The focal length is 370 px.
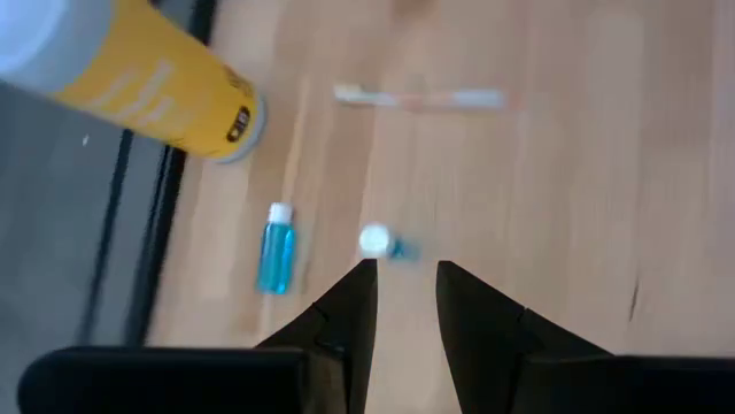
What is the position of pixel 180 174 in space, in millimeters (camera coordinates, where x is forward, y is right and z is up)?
(455, -234, 45)

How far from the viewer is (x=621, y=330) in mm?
287

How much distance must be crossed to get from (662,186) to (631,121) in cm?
5.9

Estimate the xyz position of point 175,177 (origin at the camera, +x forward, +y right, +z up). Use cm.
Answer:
(45.0, -23.9, 4.0)

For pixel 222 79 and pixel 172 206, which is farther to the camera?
pixel 172 206

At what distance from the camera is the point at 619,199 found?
0.990 feet

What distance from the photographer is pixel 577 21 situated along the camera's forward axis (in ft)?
1.099

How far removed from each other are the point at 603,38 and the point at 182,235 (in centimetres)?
48.1

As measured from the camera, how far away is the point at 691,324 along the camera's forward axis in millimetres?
273

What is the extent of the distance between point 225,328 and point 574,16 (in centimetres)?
46.3

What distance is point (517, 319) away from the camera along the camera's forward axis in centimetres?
7.0

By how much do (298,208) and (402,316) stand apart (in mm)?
156

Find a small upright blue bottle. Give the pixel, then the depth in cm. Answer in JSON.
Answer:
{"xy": [376, 240], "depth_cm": 26.9}

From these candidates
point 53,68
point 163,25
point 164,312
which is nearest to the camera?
point 53,68

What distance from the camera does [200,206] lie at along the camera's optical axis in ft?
1.439

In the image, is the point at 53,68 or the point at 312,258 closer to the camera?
the point at 53,68

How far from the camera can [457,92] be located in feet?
1.166

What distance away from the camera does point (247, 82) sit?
1.353 ft
